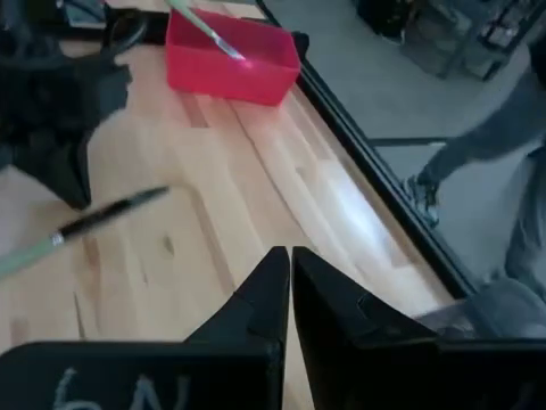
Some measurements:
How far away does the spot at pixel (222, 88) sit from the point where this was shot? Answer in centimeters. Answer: 51.2 centimeters.
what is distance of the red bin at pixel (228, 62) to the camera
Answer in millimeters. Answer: 482 millimeters.
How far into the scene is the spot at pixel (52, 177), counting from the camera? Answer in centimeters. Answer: 30.5 centimeters.
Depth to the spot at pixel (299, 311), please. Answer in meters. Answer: 0.094 meters.
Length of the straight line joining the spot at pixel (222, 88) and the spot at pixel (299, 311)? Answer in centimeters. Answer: 46.6 centimeters.
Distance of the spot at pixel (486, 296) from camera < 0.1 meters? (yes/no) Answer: No.
